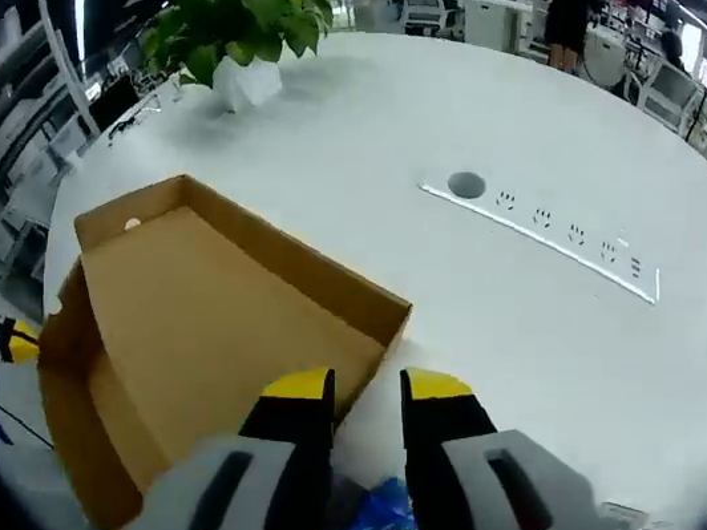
How far does the point at (304,367) lie from the point of view of this shot? Answer: ~0.167 metres
How far away does the point at (590,185) sit from the point where this was shot? Answer: ~0.239 metres
Check whether the distance from the camera to the point at (378,166) exceeds 0.19 metres. Answer: yes
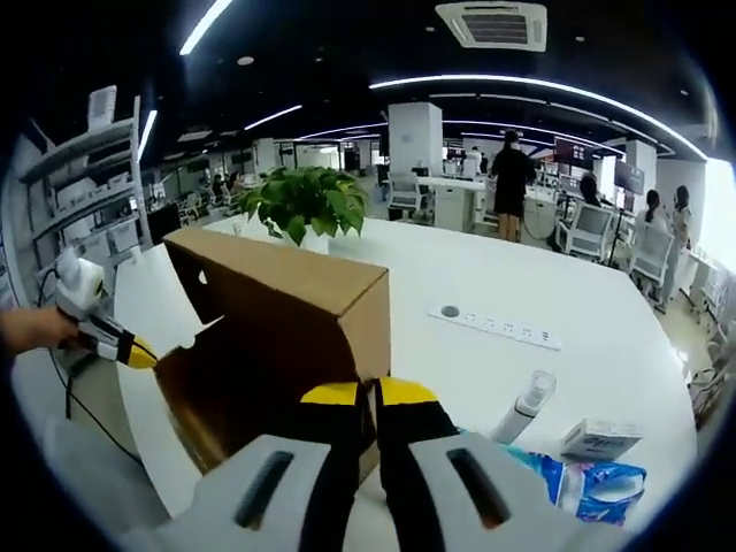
How far does the point at (382,199) lie from the point of view of this shot? Answer: ~4.681 metres
How far away does the point at (400,332) sit from the point where this was shot? Answer: ~0.435 metres
Check whether the distance from the camera to the point at (412,271) exceeds 0.3 metres. Answer: yes
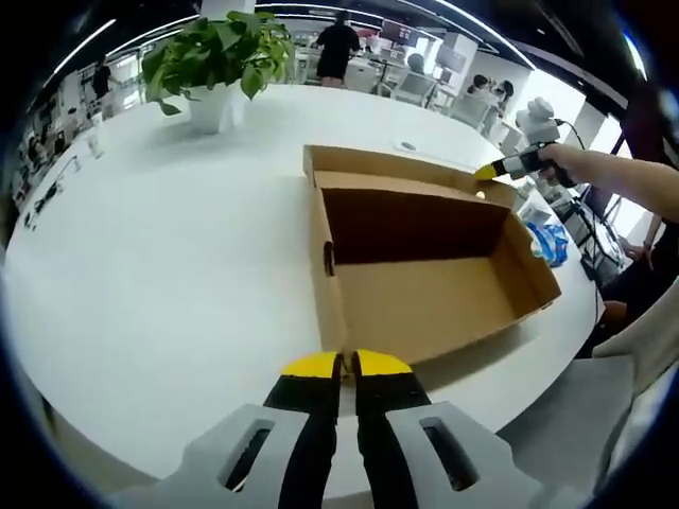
How far does the point at (236,178) lie from the point of view of this shot? Answer: ~0.313 metres
How far away does the point at (305,169) sit from the point where this was shot? Answer: ~0.322 metres
Check whether the distance from the camera to the point at (352,170) exceeds 0.23 metres. Answer: yes
